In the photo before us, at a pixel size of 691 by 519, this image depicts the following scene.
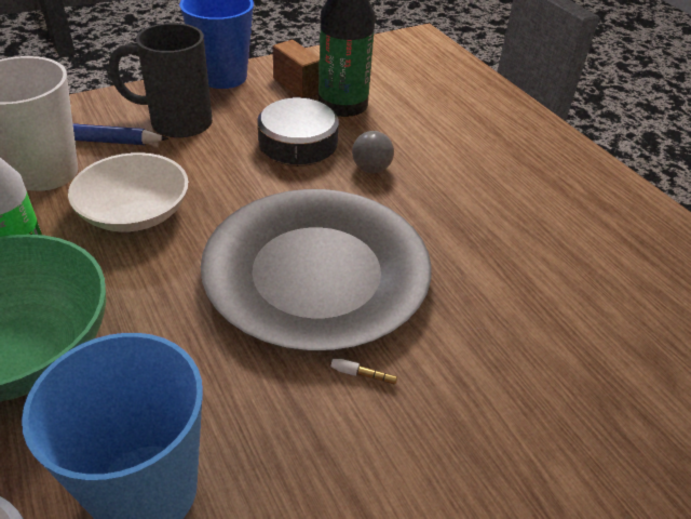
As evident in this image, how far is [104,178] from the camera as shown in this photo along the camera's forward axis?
0.623m

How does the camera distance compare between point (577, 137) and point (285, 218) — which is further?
point (577, 137)

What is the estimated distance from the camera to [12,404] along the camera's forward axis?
458mm

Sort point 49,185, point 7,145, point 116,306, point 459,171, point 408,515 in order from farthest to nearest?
point 459,171 → point 49,185 → point 7,145 → point 116,306 → point 408,515

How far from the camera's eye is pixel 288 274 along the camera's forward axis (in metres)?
0.558

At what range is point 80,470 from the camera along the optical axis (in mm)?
391

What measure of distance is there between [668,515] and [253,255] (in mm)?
367

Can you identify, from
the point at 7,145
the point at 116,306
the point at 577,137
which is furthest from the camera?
the point at 577,137

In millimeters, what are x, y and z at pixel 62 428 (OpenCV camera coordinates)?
(-162, 97, 373)

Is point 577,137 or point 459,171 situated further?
point 577,137

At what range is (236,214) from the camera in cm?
59.3

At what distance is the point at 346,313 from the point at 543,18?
1677 millimetres

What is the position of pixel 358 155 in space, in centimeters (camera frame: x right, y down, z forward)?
(1.3, -10.4, 65.1)

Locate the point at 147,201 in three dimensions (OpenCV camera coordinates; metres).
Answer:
(-0.188, -0.055, 0.618)

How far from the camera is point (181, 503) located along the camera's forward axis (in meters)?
0.387

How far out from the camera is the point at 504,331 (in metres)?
0.528

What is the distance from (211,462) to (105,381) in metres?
0.093

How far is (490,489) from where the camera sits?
0.429 meters

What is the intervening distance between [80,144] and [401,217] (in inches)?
13.83

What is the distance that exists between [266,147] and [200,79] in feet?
0.323

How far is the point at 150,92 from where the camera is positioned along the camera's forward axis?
2.218ft

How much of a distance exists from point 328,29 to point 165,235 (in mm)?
281

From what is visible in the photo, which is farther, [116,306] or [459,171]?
[459,171]
